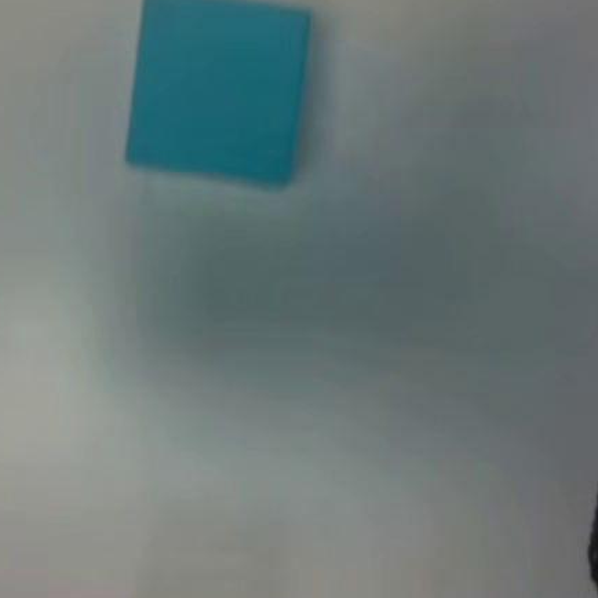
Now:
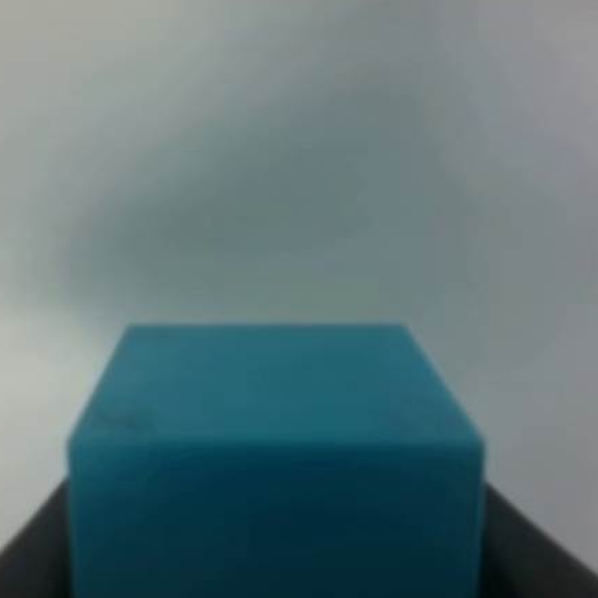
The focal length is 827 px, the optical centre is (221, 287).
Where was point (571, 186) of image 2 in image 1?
[440, 75]
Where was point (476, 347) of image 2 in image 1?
[353, 213]
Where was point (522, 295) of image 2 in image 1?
[396, 169]
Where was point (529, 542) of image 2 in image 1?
on the gripper
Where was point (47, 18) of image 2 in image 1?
out of view
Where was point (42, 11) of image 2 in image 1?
out of view
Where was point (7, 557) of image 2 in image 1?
on the gripper
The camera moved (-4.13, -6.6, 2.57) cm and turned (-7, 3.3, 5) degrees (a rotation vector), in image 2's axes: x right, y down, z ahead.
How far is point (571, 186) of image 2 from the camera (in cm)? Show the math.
Match in image 1: (440, 75)
Lens distortion: small
Without the rotation = (440, 75) rotated by (7, -3.3, -5) degrees = (373, -50)
Shift in y = -50 - 186 = -236 px
Pixels from centre = -50 - 287 = -337 px
Depth = (focal length * move down - pixels from centre * move ahead) / shift = (827 * (-6.6) - (-337) * 2.57) / (-236) = (-5458.2 - (-866.09)) / (-236) = -4592.11 / (-236) = 19.5 cm
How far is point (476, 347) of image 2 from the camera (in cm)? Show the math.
Match in image 1: (353, 213)
Lens distortion: small
Without the rotation = (353, 213) rotated by (7, -3.3, -5) degrees = (295, 101)
Shift in y = 101 - 347 = -246 px
Pixels from centre = 101 - 287 = -186 px
Depth = (focal length * move down - pixels from centre * move ahead) / shift = (827 * (-6.6) - (-186) * 2.57) / (-246) = (-5458.2 - (-478.02)) / (-246) = -4980.18 / (-246) = 20.2 cm
